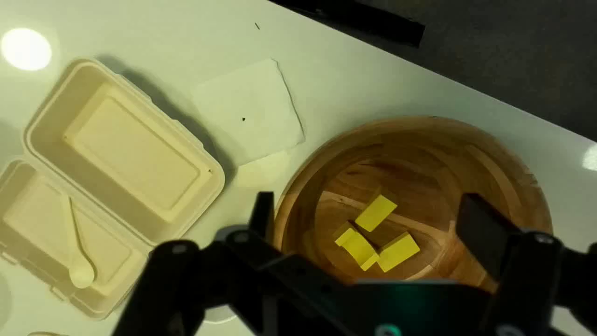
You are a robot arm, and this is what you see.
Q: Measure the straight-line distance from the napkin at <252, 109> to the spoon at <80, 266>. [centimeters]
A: 35.1 cm
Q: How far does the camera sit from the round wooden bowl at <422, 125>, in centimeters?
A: 36.0 cm
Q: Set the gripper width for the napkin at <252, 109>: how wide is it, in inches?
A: 4.5 in
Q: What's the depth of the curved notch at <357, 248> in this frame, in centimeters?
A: 47.0 cm
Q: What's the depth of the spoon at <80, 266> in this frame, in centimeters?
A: 51.4 cm
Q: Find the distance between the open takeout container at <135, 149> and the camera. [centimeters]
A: 48.3 cm
